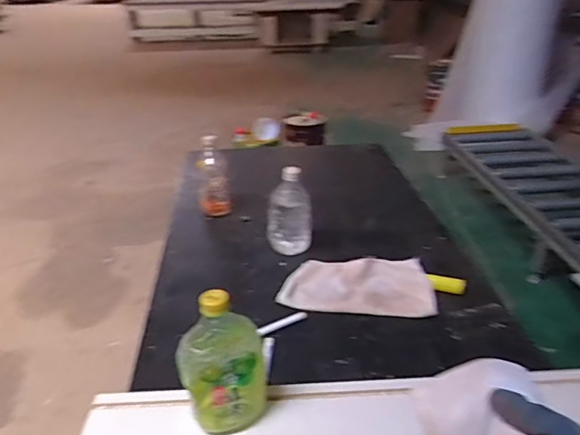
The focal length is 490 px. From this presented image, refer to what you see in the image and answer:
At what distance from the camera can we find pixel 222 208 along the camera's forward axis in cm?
126.5

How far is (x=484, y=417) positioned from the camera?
49.4 centimetres

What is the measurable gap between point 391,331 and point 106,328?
1566 mm

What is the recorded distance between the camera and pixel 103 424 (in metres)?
0.627

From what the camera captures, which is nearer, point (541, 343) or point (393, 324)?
point (393, 324)

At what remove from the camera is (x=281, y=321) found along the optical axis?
89.0 cm

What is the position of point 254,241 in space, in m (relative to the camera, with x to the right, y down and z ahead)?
(-0.086, 0.059, 1.176)

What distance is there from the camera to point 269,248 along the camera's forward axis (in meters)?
1.132

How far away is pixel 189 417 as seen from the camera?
646 mm

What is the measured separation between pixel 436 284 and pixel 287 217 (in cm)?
34.8

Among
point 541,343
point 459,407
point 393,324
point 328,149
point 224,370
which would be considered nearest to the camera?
point 459,407

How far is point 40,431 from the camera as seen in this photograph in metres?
1.614

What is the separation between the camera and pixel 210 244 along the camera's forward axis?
1.163 m

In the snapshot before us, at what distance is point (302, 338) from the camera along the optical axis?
2.807 feet

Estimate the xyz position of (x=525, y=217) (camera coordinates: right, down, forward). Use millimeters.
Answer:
(1242, -2, 2559)

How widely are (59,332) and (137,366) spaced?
1.353 meters

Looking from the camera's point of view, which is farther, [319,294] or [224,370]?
[319,294]

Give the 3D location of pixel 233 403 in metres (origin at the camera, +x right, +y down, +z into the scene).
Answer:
(-0.070, 0.229, 0.599)

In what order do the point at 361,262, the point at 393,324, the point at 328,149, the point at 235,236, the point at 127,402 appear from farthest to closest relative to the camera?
1. the point at 328,149
2. the point at 235,236
3. the point at 361,262
4. the point at 393,324
5. the point at 127,402

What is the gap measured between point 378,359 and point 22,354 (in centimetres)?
160.8

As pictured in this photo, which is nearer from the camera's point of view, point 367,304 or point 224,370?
point 224,370

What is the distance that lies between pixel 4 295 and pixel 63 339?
2.237 ft

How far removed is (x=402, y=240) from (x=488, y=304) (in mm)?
305
